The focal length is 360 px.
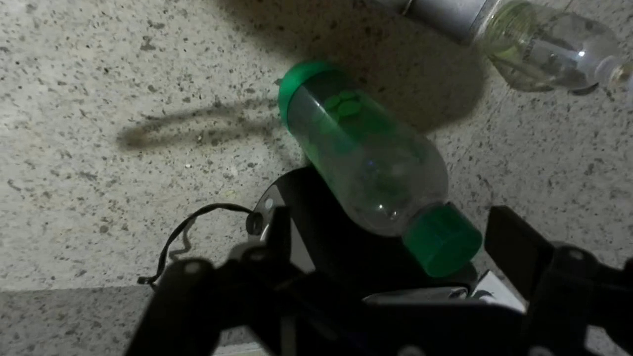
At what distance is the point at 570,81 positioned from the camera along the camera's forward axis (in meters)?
0.41

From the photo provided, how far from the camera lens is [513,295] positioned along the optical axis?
0.50 m

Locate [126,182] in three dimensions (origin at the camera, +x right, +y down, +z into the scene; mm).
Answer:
(-205, 4, 386)

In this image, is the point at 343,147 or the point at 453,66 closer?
the point at 343,147

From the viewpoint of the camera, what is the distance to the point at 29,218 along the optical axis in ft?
1.21

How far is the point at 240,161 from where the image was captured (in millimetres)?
426

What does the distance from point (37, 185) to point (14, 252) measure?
93mm

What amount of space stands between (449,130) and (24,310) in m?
0.58

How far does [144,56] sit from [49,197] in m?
0.18

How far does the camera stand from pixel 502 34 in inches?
17.03

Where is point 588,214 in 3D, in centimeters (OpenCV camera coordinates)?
(32.4, 4.3, 43.6)

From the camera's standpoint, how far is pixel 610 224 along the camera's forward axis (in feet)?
1.37

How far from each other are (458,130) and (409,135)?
323 mm

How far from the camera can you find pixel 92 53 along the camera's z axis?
30.5cm

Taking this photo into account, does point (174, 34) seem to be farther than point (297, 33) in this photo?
No

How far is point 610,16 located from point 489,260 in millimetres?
345

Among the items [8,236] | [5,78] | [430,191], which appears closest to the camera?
[430,191]

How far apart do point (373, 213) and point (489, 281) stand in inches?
14.68

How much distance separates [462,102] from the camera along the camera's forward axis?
0.51m

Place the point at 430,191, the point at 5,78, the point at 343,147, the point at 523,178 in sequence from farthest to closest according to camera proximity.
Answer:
the point at 523,178 > the point at 5,78 > the point at 343,147 > the point at 430,191

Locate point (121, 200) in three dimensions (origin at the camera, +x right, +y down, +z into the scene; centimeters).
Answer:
(-21.6, 2.3, 39.6)

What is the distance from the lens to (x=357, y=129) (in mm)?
270
